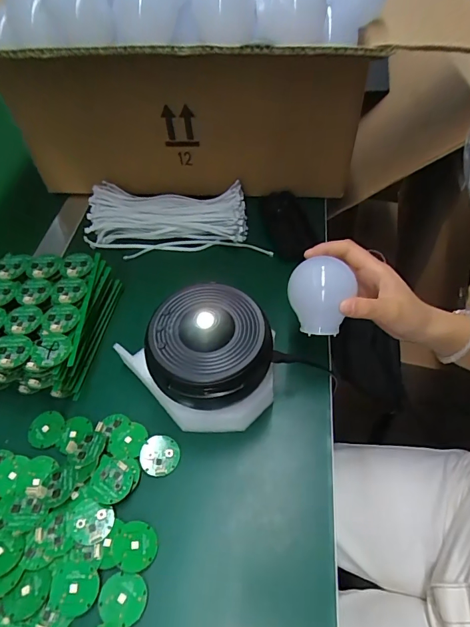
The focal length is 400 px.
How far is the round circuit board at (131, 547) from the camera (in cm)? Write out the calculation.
Endpoints: (134, 520), (134, 573)
Physical size ≈ 4.2 cm
Size in the image = 573 − 520 = 53 px
Distance = focal length × physical size ÷ size in the image = 400 × 4.2 ÷ 53 = 31.7 cm
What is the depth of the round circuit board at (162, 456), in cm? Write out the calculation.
Endpoints: (159, 435), (159, 477)
Physical size ≈ 3.8 cm
Size in the image = 477 − 435 = 42 px
Distance = focal length × physical size ÷ size in the image = 400 × 3.8 ÷ 42 = 36.2 cm
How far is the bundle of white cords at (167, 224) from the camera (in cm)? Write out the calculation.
Endpoints: (89, 199), (272, 256)
Physical size ≈ 25.5 cm
Size in the image = √((272 − 89)² + (256 − 199)²) = 192 px
Distance = focal length × physical size ÷ size in the image = 400 × 25.5 ÷ 192 = 53.1 cm
